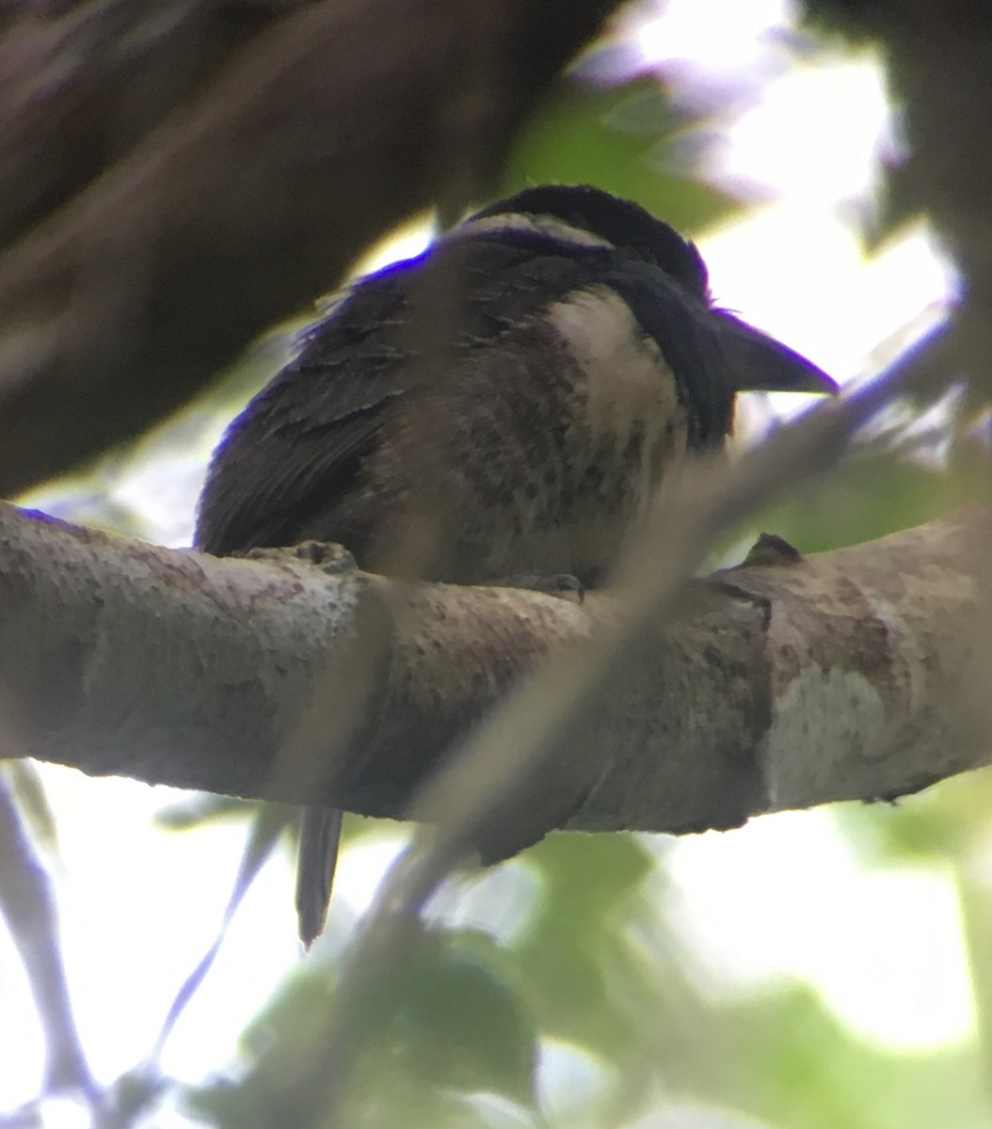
1. camera to the bird distance pls
In cm, please.
Looks like 41.6 cm.
2. Who's closer to the camera, point [824, 10] or point [223, 22]?
It's point [824, 10].
3. Which of point [522, 636] and point [943, 357] is at the greater distance from the camera?
That would be point [522, 636].
4. Estimate the distance that separates the bird at pixel [494, 410] and point [522, 636]. In cm, please.
That's roughly 7.5 cm.
